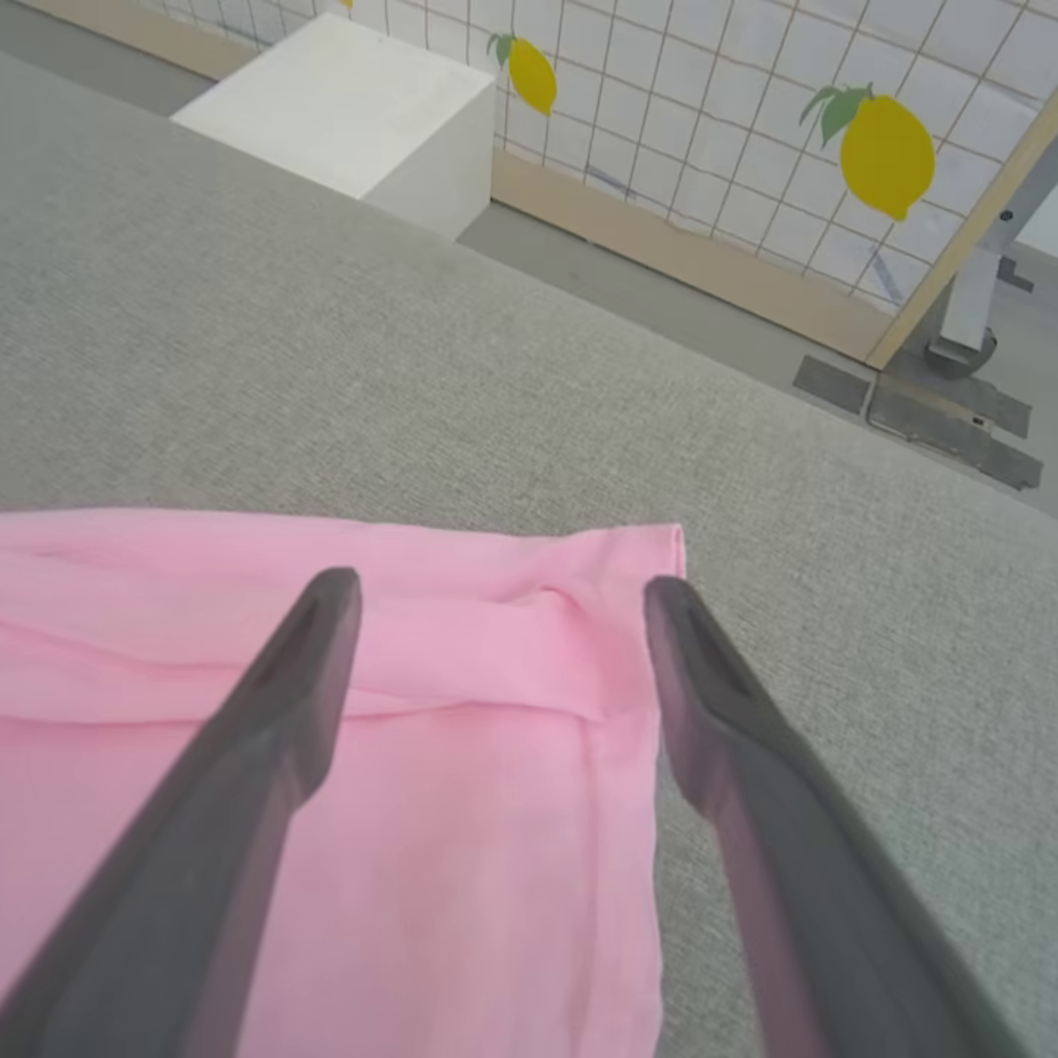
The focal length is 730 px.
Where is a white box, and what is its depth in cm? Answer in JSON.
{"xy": [359, 102], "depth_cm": 70.1}
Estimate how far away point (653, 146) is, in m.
0.692
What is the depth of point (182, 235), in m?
0.281
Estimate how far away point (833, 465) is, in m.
0.253
